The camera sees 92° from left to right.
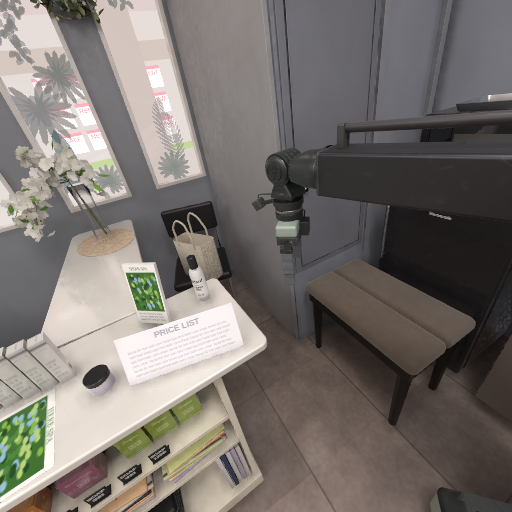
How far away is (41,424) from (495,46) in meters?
2.05

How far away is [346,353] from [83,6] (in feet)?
7.79

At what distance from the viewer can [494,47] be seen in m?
1.06

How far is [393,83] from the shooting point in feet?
3.76

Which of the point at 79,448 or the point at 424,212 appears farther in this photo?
the point at 424,212

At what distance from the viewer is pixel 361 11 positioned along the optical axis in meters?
0.93

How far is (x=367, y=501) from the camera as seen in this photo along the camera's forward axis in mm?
960

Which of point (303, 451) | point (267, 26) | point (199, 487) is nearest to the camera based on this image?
point (267, 26)

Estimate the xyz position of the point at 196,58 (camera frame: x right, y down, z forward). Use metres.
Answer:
(-0.331, -1.097, 1.371)

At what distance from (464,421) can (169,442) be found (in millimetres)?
1288

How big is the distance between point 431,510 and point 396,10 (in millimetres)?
1905

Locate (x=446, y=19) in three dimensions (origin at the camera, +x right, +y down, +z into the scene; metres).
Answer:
(0.857, -1.064, 1.111)

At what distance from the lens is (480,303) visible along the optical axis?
103.4 cm

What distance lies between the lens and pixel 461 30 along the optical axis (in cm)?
113.0

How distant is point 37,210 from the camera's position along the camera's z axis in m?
1.23

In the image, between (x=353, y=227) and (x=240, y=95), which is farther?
(x=353, y=227)

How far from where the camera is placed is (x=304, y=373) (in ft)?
4.72

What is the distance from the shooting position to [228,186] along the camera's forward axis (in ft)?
5.53

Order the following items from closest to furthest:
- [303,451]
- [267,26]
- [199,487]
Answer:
[267,26] < [199,487] < [303,451]

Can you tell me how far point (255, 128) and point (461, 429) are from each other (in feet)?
5.35

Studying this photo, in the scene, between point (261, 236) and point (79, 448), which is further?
point (261, 236)

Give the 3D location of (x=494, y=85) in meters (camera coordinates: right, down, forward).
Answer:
(1.065, -0.762, 1.102)

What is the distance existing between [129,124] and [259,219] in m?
1.07
